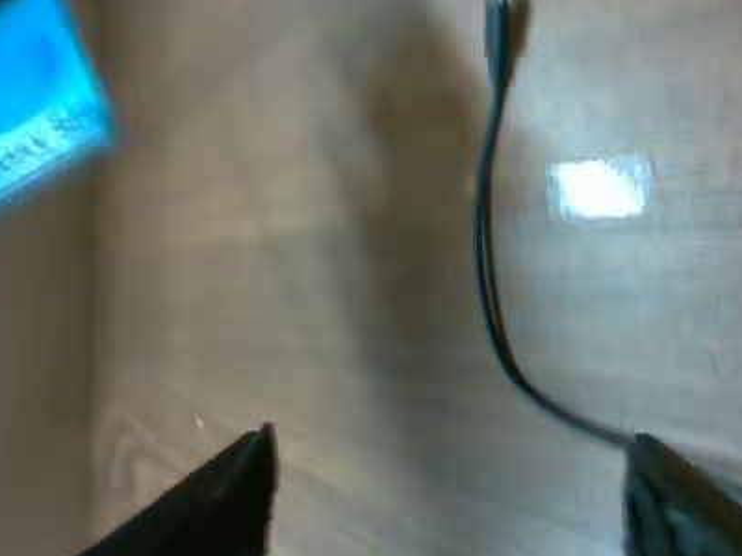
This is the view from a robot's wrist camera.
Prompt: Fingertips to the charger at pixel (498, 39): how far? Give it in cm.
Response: 20.1cm.

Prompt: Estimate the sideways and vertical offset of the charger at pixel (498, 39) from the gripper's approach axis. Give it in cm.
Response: 1.9cm right and 4.3cm up.

